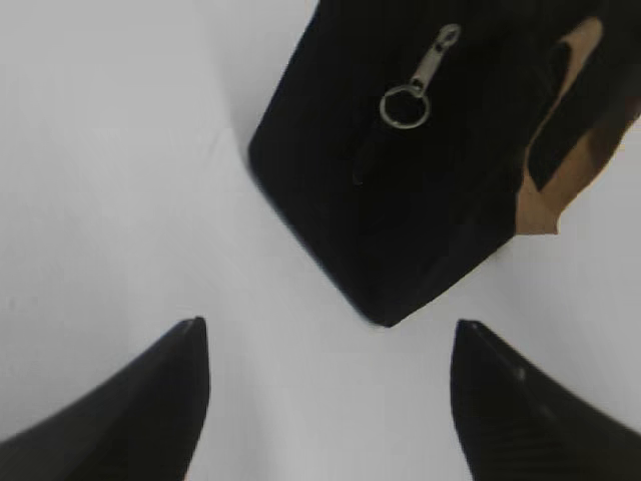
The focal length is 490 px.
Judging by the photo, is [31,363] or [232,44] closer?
[31,363]

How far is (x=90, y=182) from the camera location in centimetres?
26.5

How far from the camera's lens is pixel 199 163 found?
28.4 centimetres

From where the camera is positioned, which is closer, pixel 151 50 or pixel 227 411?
pixel 227 411

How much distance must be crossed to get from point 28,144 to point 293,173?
0.145 m

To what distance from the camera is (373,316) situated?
10.29 inches

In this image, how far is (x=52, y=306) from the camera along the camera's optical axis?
0.233 meters

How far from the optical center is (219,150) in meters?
0.291

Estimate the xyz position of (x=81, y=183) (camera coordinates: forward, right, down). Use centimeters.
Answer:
(26.3, -12.8, -2.3)

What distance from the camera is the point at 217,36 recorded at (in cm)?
33.3

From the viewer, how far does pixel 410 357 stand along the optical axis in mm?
257

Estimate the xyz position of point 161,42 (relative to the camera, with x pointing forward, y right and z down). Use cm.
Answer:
(31.8, -10.4, -11.8)

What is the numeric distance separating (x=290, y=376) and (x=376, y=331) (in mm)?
51

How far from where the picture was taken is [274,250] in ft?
0.885

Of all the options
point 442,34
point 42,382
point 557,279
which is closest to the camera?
point 442,34

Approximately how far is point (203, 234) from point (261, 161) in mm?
51

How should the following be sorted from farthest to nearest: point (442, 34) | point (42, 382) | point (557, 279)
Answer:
point (557, 279)
point (42, 382)
point (442, 34)

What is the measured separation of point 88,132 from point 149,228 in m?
0.070

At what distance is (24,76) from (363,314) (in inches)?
9.29

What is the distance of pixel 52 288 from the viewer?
0.774 ft

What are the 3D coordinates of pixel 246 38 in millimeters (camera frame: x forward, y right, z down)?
(338, -52, -129)

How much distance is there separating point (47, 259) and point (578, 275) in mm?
298

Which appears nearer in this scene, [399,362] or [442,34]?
[442,34]
